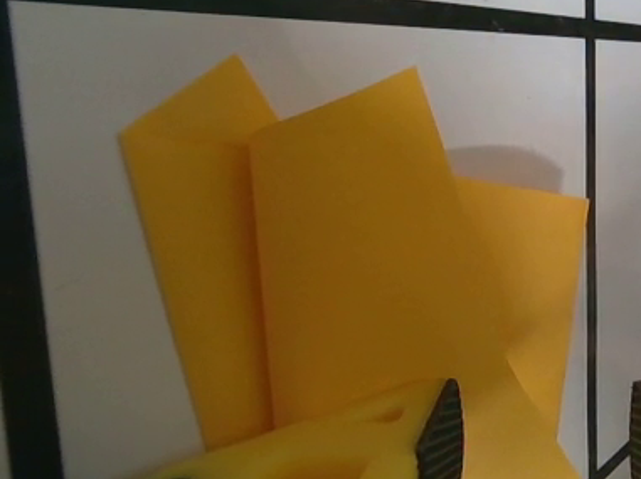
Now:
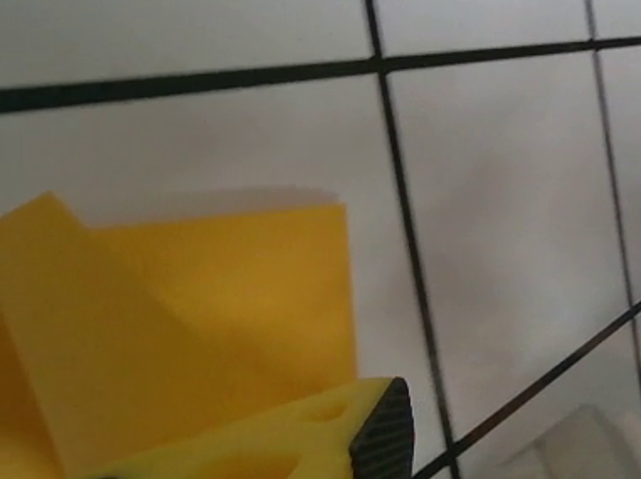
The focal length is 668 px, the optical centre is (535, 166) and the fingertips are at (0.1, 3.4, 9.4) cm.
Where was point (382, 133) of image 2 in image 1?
[584, 104]
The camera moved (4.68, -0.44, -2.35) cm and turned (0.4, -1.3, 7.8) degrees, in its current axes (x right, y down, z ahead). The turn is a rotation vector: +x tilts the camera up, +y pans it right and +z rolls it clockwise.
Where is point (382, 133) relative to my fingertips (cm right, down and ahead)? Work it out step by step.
Same point in image 1: (584, 104)
Lens distortion: small
Without the rotation = (584, 104) rotated by (-0.4, 1.3, -7.8) degrees = (591, 101)
Disparity in x = 591 - 382 = 209 px
Pixels from centre = 591 - 535 = 56 px
Depth = (focal length * move right - pixels from centre * move ahead) / disparity = (668 * 4.68 - 56 * (-2.35)) / 209 = (3126.24 - (-131.6)) / 209 = 3257.84 / 209 = 15.6 cm
Right of the camera = (x - centre x) * depth / focal length = (382 - 535) * 15.6 / 668 = -3.6 cm
Down from the camera = (y - centre y) * depth / focal length = (133 - 166) * 15.6 / 668 = -0.8 cm
From the fingertips = (right, down, depth) - fingertips = (-3.6, -0.8, 15.6) - (0.1, 3.4, 9.4) = (-3.7, -4.2, 6.2) cm
Between the fingers? no
